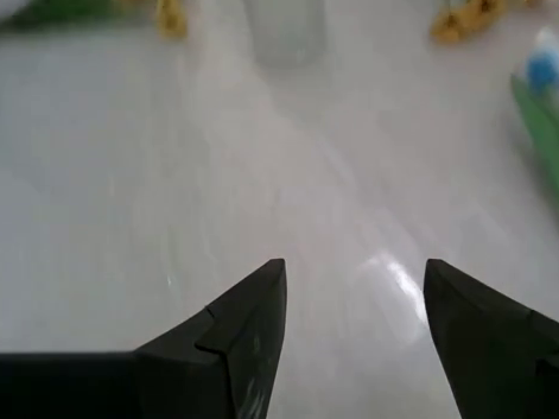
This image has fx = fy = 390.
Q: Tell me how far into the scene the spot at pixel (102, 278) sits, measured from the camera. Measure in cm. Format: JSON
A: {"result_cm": 26.5}
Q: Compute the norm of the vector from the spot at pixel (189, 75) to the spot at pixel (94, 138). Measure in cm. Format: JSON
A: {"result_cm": 9.4}
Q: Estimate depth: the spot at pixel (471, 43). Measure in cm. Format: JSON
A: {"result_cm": 29.2}
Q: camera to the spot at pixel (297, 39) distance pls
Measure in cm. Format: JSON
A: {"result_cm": 31.3}
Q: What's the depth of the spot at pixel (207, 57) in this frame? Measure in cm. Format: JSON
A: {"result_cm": 34.8}
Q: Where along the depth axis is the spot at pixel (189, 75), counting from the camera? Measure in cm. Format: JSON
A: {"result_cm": 34.2}
